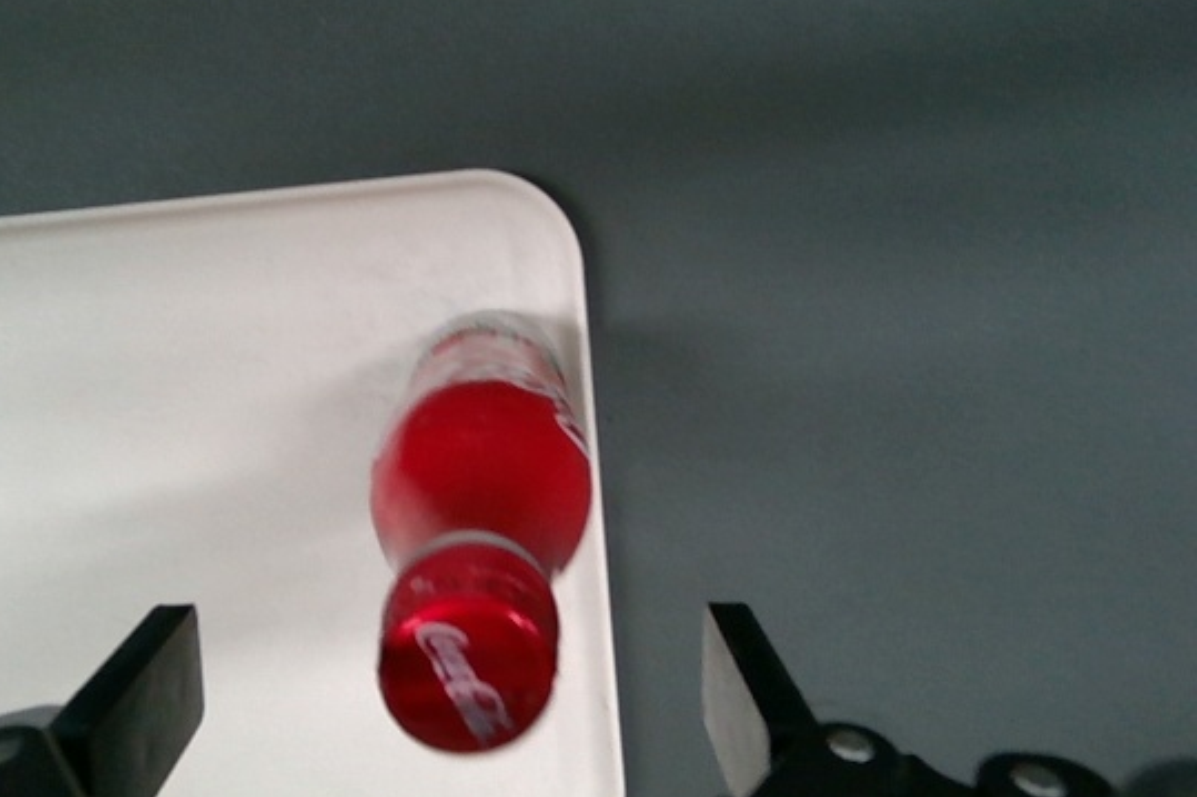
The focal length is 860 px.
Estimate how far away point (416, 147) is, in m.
0.290
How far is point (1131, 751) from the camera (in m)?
0.334
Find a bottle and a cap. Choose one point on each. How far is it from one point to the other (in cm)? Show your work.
Bottle: at (483, 460), depth ≈ 17.7 cm
Cap: at (469, 616), depth ≈ 11.7 cm
Difference in the image plane ≈ 1.2 cm
Depth difference = 17.7 - 11.7 = 6.0 cm
Distance = √(difference in the image plane² + depth difference²) = √(1.2² + 6.0²) = 6.1 cm
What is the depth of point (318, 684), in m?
0.320
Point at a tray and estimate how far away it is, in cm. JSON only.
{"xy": [58, 425], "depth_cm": 30.1}
